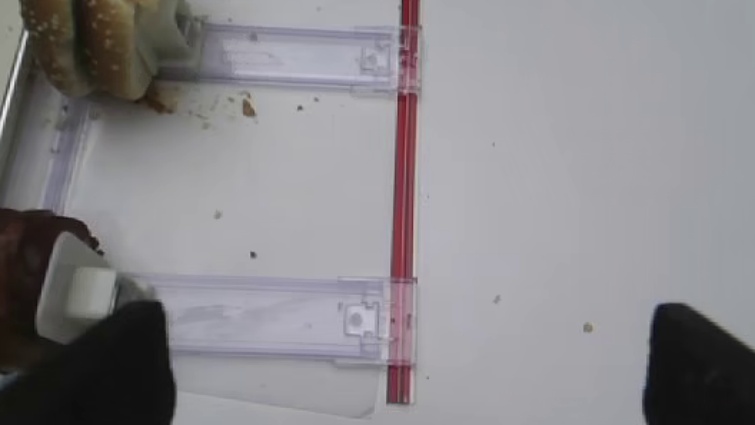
Straight-line distance, gripper fingertips to the red strip?
[A] 24.9 centimeters [B] 4.5 centimeters [C] 14.1 centimeters [D] 8.0 centimeters
Answer:
[A]
